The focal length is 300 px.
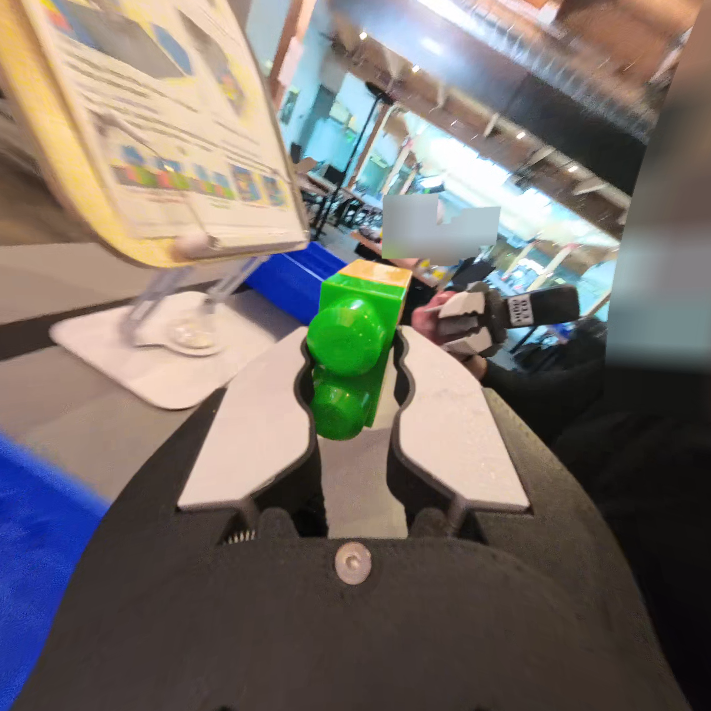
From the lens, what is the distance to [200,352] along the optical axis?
382 millimetres

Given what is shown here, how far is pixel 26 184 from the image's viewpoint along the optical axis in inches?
74.53

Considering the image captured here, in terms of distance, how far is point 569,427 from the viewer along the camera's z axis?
1.453 feet

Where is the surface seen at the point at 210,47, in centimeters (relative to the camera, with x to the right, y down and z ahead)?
(-14.8, -31.4, 30.4)

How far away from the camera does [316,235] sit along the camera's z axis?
4.223 metres

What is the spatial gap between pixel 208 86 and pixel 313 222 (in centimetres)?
491.5

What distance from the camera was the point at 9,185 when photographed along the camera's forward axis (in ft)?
5.925

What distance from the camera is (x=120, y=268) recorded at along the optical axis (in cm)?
44.9

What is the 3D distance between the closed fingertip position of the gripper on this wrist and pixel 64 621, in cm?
11.8

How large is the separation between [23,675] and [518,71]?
15.835 ft

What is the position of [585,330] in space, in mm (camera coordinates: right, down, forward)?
(2136, -229, 2773)

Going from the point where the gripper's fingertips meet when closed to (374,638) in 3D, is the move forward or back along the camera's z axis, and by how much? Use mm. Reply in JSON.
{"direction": "back", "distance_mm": 101}

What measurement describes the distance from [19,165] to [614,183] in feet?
17.990

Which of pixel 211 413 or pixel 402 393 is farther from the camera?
pixel 402 393

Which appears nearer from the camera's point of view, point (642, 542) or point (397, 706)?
point (397, 706)

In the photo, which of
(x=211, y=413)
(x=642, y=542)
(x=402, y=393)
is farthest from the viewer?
(x=642, y=542)

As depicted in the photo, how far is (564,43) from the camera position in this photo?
273.4 centimetres

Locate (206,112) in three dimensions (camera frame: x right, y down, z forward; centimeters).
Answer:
(-14.1, -23.0, 28.2)

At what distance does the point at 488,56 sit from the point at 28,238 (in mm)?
4424

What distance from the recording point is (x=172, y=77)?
0.815 ft

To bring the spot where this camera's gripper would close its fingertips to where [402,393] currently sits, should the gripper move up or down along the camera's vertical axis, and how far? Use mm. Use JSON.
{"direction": "down", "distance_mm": 23}

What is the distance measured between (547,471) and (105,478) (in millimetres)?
301

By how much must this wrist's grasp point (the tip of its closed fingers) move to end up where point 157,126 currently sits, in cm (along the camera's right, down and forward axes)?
(-15.1, -16.4, 8.5)

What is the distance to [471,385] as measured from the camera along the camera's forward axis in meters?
0.093

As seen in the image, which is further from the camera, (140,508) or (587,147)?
(587,147)

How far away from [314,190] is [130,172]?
3705 millimetres

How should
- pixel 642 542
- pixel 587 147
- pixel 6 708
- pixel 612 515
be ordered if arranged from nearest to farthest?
1. pixel 6 708
2. pixel 642 542
3. pixel 612 515
4. pixel 587 147
